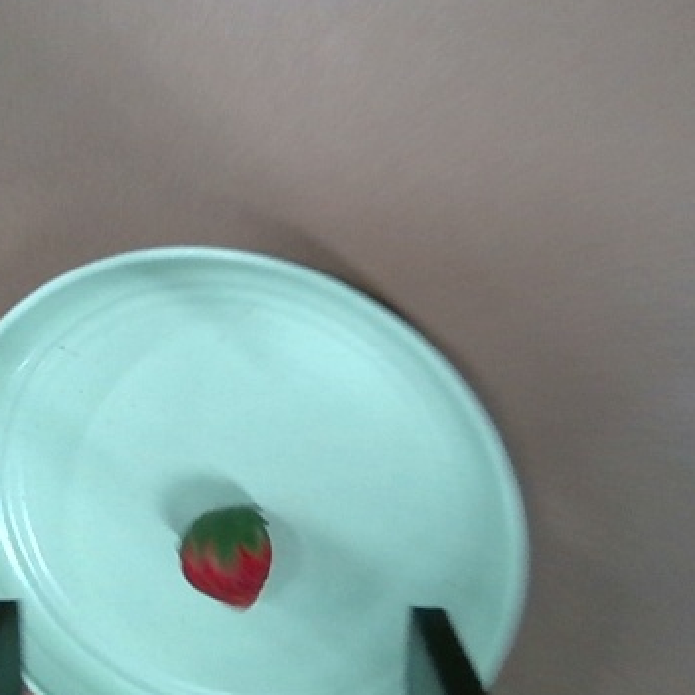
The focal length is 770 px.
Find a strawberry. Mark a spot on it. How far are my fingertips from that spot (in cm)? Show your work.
Where the fingertips would meet: pixel (214, 659), depth ≈ 16.4 cm
Strawberry: pixel (224, 549), depth ≈ 25.0 cm
Ahead = object depth - fingertip depth = 25.0 - 16.4 = 8.6 cm
Right of the fingertips ≈ -0.2 cm
Down from the fingertips ≈ -0.4 cm
Total distance = √(ahead² + right² + down²) = √(8.6² + (-0.2)² + (-0.4)²) = 8.6 cm
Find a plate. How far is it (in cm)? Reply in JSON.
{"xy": [166, 386], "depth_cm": 25.4}
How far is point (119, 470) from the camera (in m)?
0.269
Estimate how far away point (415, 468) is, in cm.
24.3
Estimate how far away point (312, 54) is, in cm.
22.1
